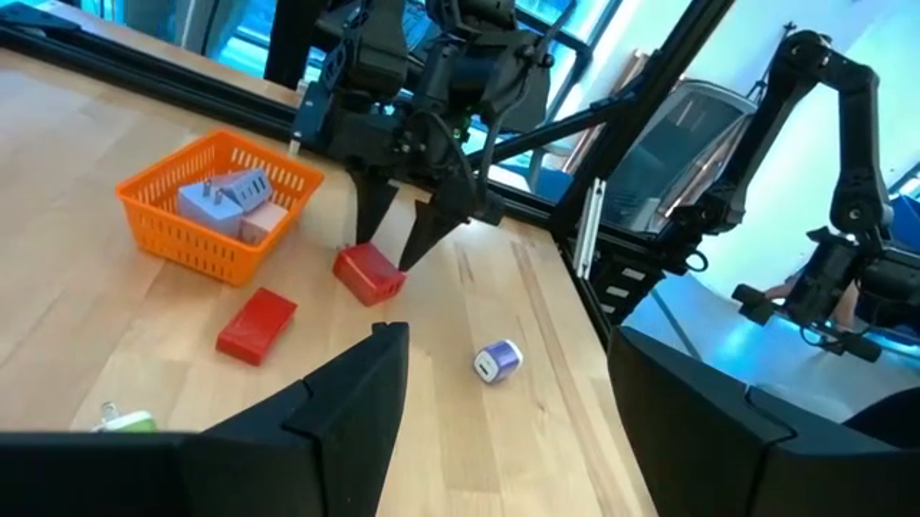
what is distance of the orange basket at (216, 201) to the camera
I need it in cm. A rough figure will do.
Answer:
37
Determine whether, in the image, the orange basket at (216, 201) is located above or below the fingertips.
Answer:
Above
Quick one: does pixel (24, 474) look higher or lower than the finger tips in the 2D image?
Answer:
Lower
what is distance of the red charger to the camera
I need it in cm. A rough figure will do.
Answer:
45
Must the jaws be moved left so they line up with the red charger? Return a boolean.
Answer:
True
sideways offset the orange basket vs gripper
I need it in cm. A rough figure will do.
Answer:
left by 21
